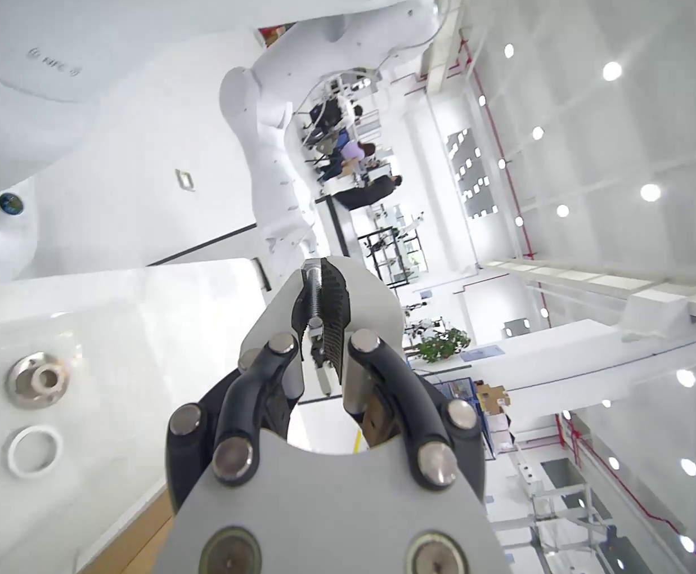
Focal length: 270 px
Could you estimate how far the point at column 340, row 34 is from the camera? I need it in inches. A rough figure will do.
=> 13in
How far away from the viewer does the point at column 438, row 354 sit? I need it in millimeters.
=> 4892mm
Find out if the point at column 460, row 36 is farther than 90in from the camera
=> yes
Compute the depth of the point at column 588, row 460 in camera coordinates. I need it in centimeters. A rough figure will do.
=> 466cm
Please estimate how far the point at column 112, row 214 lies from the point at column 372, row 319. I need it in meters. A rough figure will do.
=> 1.38m
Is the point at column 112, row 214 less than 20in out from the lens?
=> no
